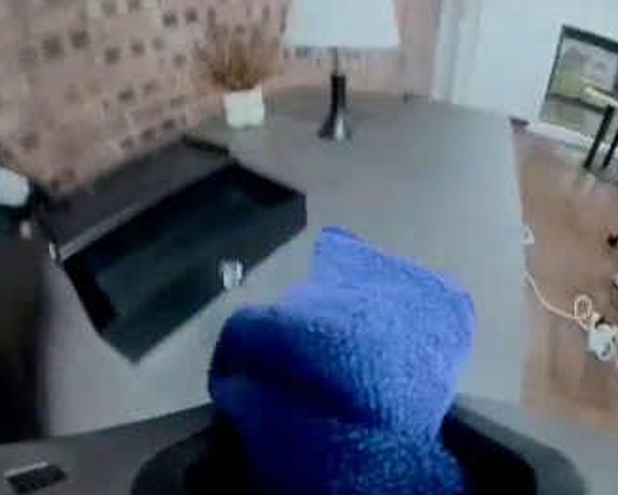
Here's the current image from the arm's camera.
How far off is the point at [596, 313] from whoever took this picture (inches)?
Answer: 35.1in.
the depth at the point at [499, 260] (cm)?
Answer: 28.3cm.
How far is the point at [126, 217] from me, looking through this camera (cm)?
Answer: 29.6cm.
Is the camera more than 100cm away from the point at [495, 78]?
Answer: Yep.
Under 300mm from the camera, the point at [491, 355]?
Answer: Yep.
